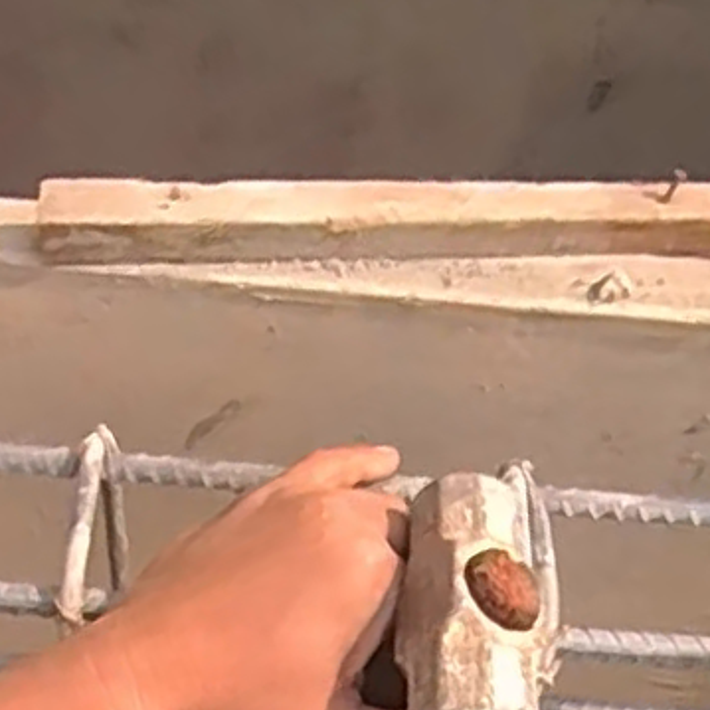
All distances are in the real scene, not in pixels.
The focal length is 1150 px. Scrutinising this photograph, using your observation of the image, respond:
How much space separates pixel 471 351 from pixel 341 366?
5.7 cm

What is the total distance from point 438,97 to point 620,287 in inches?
23.30

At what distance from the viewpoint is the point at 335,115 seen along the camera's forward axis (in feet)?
3.509

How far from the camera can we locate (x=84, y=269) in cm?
48.2

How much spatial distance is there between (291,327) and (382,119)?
0.611m

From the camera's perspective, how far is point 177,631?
355mm

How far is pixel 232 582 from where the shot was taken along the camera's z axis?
1.178ft

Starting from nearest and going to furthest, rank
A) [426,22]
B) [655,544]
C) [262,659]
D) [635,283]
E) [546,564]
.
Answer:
1. [262,659]
2. [546,564]
3. [635,283]
4. [655,544]
5. [426,22]

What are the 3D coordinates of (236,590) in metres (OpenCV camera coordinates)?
(-0.037, 0.074, 0.357)

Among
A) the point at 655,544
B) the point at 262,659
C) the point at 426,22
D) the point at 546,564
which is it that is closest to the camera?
the point at 262,659

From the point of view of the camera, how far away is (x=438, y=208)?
1.634ft

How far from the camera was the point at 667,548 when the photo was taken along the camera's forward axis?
22.95 inches

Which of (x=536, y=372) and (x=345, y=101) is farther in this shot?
(x=345, y=101)

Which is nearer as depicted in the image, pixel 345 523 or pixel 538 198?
pixel 345 523

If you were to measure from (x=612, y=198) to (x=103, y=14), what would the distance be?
2.173 ft

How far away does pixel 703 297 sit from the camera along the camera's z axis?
49.6 centimetres

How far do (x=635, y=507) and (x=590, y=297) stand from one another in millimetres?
94

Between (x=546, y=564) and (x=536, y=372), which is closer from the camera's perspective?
(x=546, y=564)

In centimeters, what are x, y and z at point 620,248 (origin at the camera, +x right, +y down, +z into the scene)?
(11.7, -4.7, 51.2)

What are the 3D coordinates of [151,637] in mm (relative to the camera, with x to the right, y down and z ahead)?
(-64, 88, 357)

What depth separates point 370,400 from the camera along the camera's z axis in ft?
1.685

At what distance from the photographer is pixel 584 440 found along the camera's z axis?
20.34 inches

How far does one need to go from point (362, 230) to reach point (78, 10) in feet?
2.132
